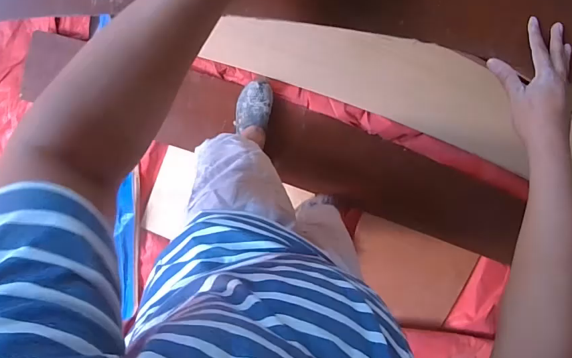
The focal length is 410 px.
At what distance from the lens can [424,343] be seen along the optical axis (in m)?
1.517

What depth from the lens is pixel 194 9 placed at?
0.932 ft

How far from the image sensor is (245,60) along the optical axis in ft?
3.957

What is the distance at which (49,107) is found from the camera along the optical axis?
0.234 m

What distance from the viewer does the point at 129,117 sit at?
0.274 meters

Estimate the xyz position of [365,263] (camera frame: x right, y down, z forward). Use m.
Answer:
(0.296, 0.298, 1.452)

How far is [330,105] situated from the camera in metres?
1.280

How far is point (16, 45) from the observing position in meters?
1.131

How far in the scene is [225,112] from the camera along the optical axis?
1.249 meters

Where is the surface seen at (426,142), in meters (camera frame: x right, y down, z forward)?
(0.469, -0.118, 1.299)

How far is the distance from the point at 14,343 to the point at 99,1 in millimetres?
381

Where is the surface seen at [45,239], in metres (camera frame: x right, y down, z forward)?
(-0.129, 0.033, 0.193)

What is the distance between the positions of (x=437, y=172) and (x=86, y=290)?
1288mm

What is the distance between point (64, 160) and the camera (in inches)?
9.70
